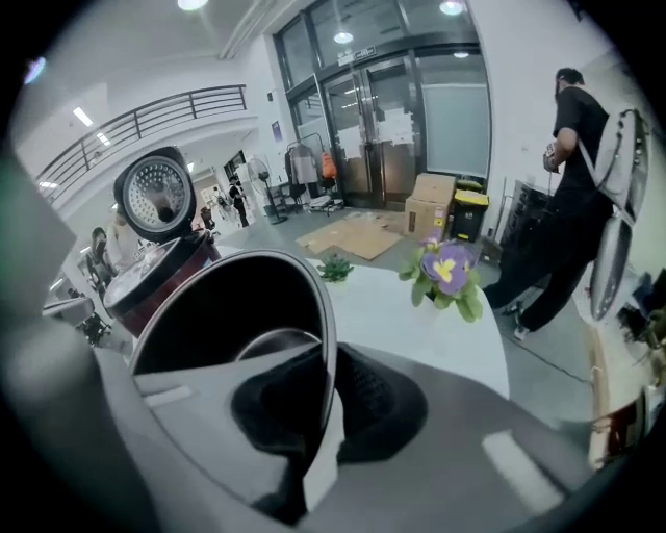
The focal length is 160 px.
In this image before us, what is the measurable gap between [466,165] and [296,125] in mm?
3464

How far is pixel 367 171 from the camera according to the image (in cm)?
255.0

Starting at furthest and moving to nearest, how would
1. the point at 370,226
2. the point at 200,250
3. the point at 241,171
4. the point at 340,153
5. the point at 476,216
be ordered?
the point at 241,171 > the point at 340,153 > the point at 370,226 > the point at 476,216 > the point at 200,250

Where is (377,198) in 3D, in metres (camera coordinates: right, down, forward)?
(0.806, -1.330, 2.765)

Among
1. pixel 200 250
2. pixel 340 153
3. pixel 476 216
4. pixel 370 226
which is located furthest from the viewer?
pixel 340 153

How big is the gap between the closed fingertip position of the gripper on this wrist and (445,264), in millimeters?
171

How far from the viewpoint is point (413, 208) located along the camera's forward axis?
1662 mm

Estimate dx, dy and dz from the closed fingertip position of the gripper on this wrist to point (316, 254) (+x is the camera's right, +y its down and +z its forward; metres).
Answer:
(-0.214, -0.233, 1.856)

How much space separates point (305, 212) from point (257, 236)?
125.2 centimetres

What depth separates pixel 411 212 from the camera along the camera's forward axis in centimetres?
170.7

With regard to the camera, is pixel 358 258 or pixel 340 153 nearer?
pixel 358 258

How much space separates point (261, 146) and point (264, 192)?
1271 millimetres

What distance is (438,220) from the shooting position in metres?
1.526

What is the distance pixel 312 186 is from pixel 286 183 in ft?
2.145

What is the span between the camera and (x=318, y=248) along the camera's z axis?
6.840ft

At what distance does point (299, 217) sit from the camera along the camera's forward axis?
133.94 inches

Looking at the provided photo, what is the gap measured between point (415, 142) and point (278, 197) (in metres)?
3.246

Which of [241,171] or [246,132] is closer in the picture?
[246,132]

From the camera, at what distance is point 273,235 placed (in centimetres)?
282.7

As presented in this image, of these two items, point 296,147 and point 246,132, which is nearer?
point 296,147

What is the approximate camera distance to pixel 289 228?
9.653 ft

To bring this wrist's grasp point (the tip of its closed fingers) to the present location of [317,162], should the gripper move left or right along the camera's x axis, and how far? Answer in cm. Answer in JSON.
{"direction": "left", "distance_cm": 33.8}

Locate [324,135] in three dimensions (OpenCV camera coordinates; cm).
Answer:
(-20.4, -264.9, 258.1)

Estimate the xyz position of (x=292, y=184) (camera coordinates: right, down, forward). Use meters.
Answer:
(-0.894, -1.814, 3.100)

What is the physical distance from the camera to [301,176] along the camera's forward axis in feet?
9.703

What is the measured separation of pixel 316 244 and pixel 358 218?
38.82 inches
